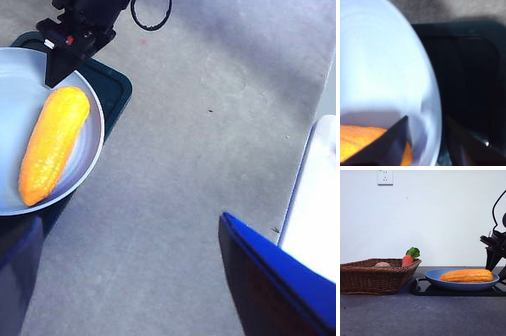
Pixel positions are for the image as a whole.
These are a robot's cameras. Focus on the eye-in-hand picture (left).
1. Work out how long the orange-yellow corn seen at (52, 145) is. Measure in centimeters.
14.4 centimeters
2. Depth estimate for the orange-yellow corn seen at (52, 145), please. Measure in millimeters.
416 millimeters
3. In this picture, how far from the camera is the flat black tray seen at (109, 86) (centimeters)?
49.2 centimeters
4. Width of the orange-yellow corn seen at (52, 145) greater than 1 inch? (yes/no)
yes
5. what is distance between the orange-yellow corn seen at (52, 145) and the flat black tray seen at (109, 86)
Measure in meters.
0.119 meters
